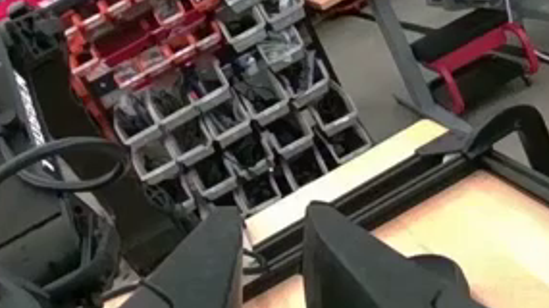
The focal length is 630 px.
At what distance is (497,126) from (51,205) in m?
0.55

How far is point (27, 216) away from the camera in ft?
1.15

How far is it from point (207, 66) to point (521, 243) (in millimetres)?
1809

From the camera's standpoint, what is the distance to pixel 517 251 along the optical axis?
0.61 m

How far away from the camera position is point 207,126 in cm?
234.6

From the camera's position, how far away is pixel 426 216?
717mm

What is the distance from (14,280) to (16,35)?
0.29 metres

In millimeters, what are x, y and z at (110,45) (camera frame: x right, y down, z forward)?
(-629, -416, 2301)

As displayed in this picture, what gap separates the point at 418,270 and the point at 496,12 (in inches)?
116.48

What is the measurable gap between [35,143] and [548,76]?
274.7cm

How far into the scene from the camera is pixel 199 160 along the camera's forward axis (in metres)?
2.36

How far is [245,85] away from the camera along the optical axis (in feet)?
7.78

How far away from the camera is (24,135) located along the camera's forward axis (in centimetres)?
39.5

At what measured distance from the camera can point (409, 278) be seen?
7.9cm

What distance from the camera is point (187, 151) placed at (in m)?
2.36

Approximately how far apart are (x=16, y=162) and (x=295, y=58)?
202.7 cm

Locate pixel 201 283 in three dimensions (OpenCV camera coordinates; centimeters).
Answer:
(-0.9, 1.5, 7.4)

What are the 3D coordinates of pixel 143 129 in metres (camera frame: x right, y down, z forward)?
(-0.507, -0.093, 2.341)
